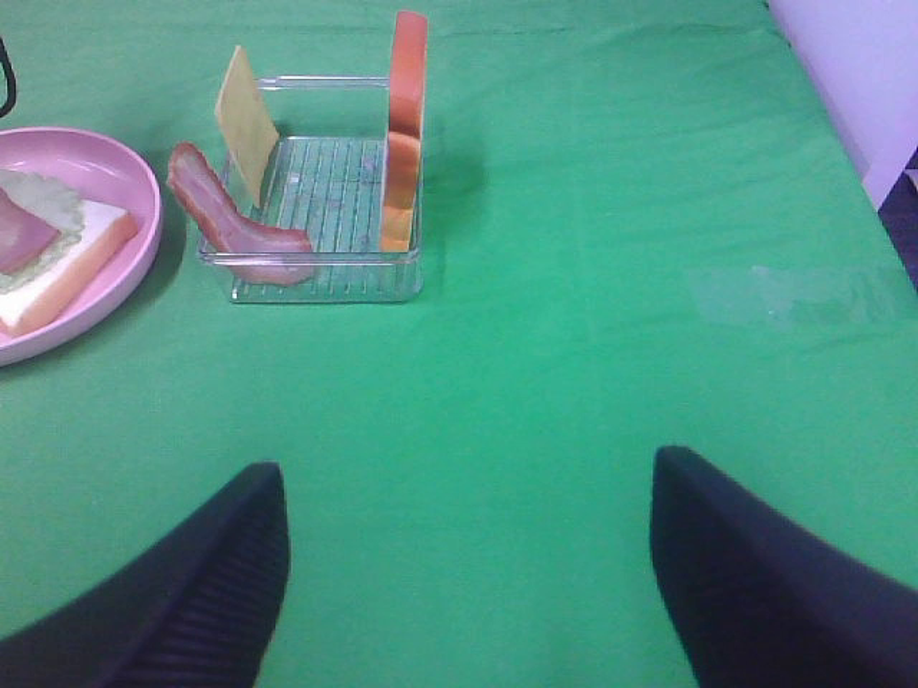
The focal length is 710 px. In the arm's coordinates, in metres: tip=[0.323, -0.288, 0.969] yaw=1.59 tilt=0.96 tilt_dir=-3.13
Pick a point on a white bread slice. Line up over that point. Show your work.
White bread slice: pixel (30, 307)
Spot straight below the gripper: below the picture
Offset right in the picture ≈ -0.246 m
Offset up in the picture ≈ 0.209 m
Picture right, in the arm's axes = (cos(yaw), sin(yaw)) = (cos(1.59), sin(1.59)) = (-0.019, 1.000)
Picture up, in the arm's axes = (-sin(yaw), cos(yaw)) = (-1.000, -0.019)
Move = offset right × picture right + offset up × picture up = -0.246 × (-0.019, 1.000) + 0.209 × (-1.000, -0.019) = (-0.204, -0.250) m
New position = tip + move = (0.323, -0.288) + (-0.204, -0.250) = (0.119, -0.538) m
Distance to move = √((-0.204)² + (-0.250)²) = 0.323 m
Already lined up (within 0.02 m)? 0.323 ≥ 0.02, so no
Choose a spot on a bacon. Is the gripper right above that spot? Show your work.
Bacon: pixel (231, 232)
Spot straight below the gripper: below the picture
Offset right in the picture ≈ -0.132 m
Offset up in the picture ≈ 0.255 m
Picture right, in the arm's axes = (cos(yaw), sin(yaw)) = (cos(1.59), sin(1.59)) = (-0.019, 1.000)
Picture up, in the arm's axes = (-sin(yaw), cos(yaw)) = (-1.000, -0.019)
Move = offset right × picture right + offset up × picture up = -0.132 × (-0.019, 1.000) + 0.255 × (-1.000, -0.019) = (-0.252, -0.137) m
New position = tip + move = (0.323, -0.288) + (-0.252, -0.137) = (0.071, -0.425) m
Distance to move = √((-0.252)² + (-0.137)²) = 0.287 m
Lined up (within 0.02 m)? 0.287 ≥ 0.02, so no
